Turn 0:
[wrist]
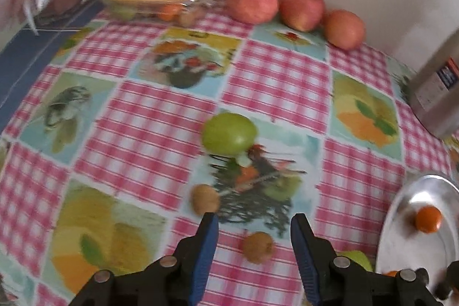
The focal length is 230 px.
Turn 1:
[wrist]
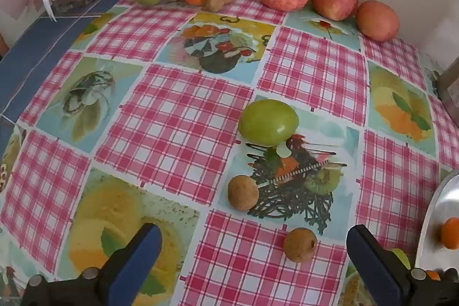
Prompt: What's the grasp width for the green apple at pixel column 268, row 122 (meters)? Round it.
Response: 0.05

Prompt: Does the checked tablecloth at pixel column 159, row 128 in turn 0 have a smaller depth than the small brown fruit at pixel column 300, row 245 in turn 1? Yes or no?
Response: No.

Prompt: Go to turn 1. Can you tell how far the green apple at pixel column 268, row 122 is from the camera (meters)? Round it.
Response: 0.18

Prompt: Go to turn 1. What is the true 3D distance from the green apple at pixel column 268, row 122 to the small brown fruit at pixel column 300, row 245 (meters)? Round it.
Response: 0.10

